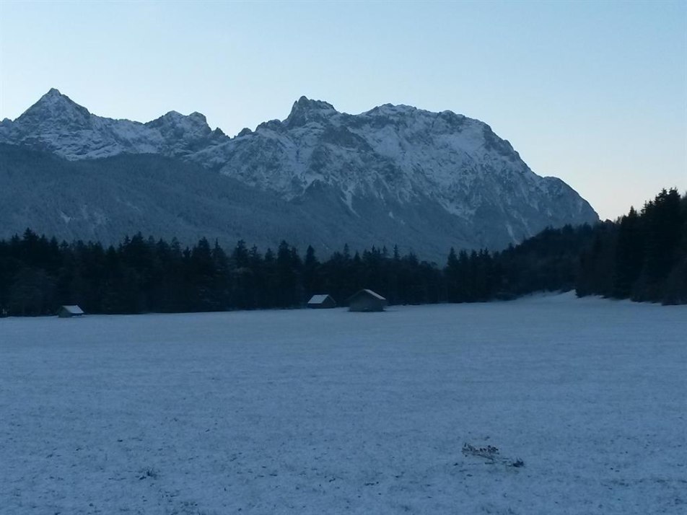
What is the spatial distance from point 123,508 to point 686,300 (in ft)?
250

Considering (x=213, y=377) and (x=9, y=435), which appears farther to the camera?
(x=213, y=377)

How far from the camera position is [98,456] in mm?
14992

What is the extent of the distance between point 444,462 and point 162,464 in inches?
226

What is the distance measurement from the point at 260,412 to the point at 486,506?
8855mm

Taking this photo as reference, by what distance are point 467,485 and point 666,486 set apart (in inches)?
138

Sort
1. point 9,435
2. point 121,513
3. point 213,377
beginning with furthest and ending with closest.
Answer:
point 213,377
point 9,435
point 121,513

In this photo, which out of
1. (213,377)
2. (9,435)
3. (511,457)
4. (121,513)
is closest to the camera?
(121,513)

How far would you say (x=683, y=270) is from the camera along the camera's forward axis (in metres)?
75.1

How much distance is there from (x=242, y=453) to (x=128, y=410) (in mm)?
6303

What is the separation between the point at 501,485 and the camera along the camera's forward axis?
1259 cm

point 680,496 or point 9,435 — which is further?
point 9,435

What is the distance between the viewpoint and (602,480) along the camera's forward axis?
12.7m

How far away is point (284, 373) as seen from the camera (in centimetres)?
2694

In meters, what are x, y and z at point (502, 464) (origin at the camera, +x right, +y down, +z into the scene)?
(3.14, 4.10, 13.71)

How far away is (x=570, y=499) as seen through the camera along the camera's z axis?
38.7 ft

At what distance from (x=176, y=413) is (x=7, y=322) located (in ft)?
226

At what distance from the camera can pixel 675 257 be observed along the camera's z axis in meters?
79.7

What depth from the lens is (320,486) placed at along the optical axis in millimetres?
12727

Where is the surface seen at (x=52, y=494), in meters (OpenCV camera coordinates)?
(-5.27, 4.29, 12.56)

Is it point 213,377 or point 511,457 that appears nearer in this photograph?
point 511,457

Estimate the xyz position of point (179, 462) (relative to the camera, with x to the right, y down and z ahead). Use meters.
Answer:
(-3.40, 4.25, 14.37)

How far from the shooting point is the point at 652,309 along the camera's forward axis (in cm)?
7075
